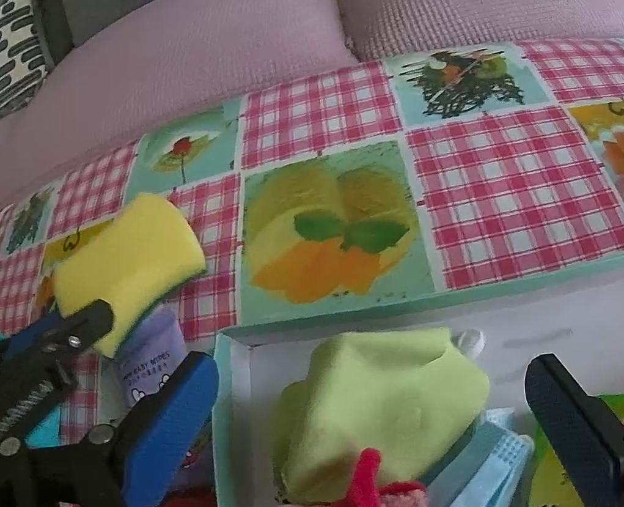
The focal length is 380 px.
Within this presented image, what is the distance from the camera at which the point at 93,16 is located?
59.6cm

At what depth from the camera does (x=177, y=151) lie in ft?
1.01

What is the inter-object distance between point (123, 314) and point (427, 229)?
0.18 meters

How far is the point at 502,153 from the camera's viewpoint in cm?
21.3

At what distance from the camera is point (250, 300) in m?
0.22

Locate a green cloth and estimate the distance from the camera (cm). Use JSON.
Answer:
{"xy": [386, 401], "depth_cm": 13.3}

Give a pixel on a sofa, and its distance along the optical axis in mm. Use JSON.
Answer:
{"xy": [264, 16], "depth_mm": 418}

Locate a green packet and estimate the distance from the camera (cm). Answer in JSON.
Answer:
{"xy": [557, 498], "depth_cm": 10.0}

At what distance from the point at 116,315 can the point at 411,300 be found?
0.16 meters

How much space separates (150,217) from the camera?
213 millimetres

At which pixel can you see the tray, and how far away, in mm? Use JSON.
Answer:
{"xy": [530, 324], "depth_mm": 159}

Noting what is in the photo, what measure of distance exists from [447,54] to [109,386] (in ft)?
1.21

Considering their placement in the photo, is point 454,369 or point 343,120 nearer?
point 454,369

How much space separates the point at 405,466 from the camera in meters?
0.12

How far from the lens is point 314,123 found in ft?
0.89

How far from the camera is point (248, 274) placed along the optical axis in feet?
0.76

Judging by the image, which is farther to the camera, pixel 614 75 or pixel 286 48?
pixel 286 48

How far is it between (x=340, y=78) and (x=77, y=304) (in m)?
0.26

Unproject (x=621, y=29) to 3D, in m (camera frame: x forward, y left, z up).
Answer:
(0.251, -0.330, 0.253)

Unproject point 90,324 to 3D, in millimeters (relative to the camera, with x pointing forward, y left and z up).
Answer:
(161, 111, -35)

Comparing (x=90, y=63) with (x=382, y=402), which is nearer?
(x=382, y=402)
